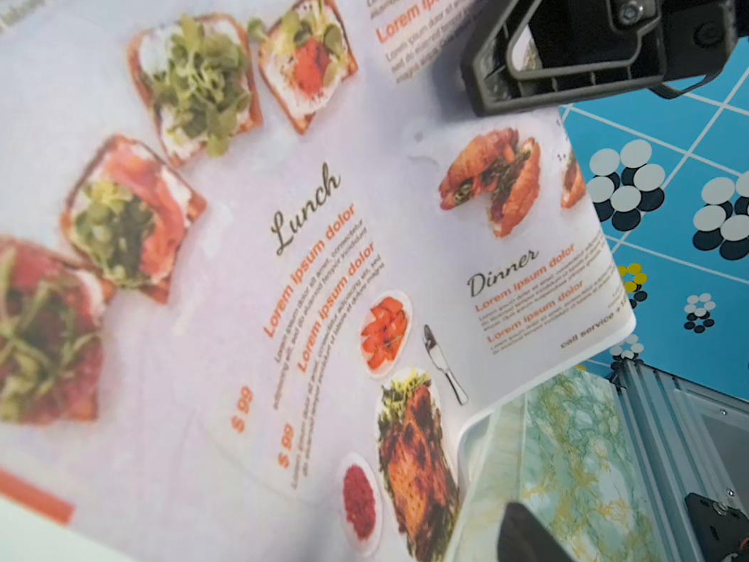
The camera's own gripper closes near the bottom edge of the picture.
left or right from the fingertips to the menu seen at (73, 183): left
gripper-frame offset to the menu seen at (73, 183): left by 3.9 cm, up by 6.5 cm and forward by 0.7 cm
